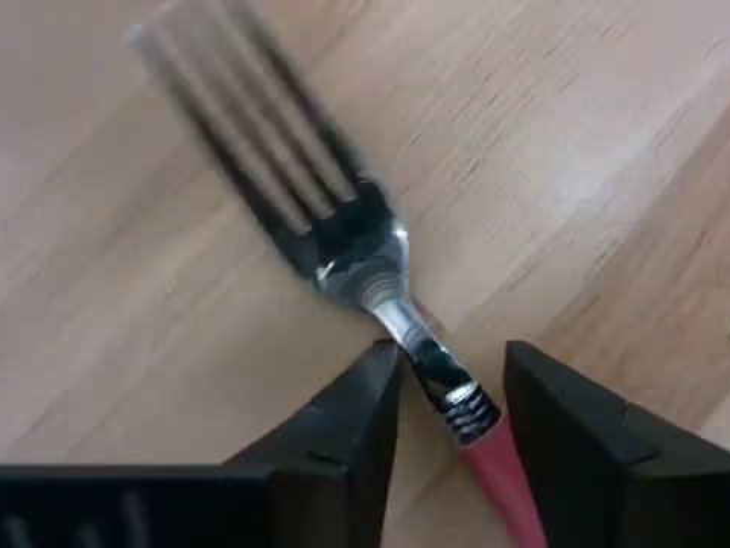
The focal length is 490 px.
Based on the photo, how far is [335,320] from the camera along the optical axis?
4.15 inches

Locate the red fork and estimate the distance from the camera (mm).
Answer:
[380,289], 102 mm

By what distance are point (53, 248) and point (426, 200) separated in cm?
7.9

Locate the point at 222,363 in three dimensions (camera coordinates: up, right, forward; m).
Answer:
(-0.019, -0.030, 0.107)

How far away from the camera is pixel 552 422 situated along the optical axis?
0.08 metres

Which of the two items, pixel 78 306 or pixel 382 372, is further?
pixel 78 306

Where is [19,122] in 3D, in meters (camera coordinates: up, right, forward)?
(0.032, -0.072, 0.109)

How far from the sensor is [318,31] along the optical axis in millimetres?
106

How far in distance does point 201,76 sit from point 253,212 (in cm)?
3.1

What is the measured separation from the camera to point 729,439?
100 millimetres

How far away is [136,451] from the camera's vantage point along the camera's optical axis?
0.11 m

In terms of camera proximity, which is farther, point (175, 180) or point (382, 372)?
point (175, 180)

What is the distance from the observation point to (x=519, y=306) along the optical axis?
10.3cm

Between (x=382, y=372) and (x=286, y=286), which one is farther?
(x=286, y=286)

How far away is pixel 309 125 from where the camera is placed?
0.348ft

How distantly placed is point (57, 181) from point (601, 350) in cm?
12.1

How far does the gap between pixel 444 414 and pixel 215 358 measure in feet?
0.16

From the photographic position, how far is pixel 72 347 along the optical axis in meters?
0.11
